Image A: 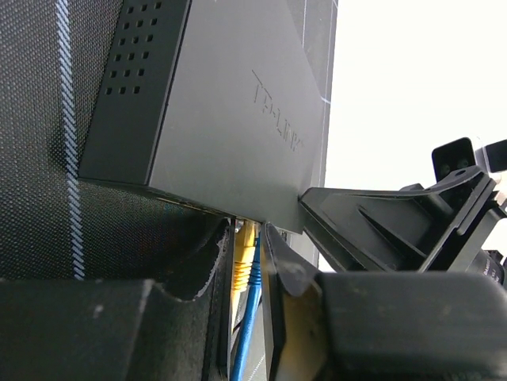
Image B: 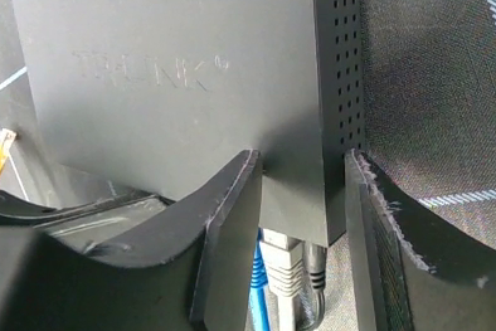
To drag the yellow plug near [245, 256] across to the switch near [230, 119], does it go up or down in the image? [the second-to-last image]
up
